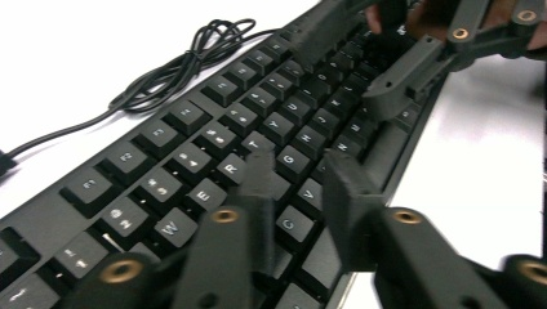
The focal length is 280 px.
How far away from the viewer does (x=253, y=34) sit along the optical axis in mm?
225

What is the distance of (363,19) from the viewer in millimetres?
246

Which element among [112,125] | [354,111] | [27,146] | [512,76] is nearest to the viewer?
[27,146]

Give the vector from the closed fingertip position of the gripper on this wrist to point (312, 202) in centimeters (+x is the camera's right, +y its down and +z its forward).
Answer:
(0.9, 1.6, 2.1)

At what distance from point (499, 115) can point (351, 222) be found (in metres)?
0.235

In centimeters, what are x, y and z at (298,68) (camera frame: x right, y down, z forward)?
(1.7, -5.8, 18.9)

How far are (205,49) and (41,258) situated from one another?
160 millimetres

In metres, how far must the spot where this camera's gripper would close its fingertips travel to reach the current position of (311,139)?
0.047

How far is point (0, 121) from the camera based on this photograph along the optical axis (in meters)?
0.152

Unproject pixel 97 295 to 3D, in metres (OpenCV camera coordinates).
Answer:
(-0.032, 0.025, 0.050)

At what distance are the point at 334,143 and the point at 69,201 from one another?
130 mm

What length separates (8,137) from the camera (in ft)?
0.483

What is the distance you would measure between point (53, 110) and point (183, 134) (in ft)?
0.277

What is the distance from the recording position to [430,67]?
0.127m

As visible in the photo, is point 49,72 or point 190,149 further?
point 49,72

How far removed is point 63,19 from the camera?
0.210 meters

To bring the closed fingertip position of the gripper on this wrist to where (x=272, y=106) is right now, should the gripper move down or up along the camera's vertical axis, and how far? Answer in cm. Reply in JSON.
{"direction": "up", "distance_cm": 3.6}

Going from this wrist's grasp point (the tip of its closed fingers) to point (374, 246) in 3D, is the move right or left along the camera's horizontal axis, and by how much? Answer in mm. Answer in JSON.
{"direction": "right", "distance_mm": 16}

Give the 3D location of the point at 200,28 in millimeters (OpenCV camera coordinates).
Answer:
(-56, -96, 213)

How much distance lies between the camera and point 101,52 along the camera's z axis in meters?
0.197

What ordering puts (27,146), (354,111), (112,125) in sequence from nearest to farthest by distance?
(27,146) → (112,125) → (354,111)

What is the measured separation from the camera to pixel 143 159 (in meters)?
0.129

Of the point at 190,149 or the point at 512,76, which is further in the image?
the point at 512,76

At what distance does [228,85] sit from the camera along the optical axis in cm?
16.6

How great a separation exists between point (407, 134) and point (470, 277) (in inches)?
5.52

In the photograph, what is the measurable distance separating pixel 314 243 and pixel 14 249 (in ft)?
0.376

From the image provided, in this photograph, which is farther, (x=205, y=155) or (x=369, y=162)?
(x=369, y=162)
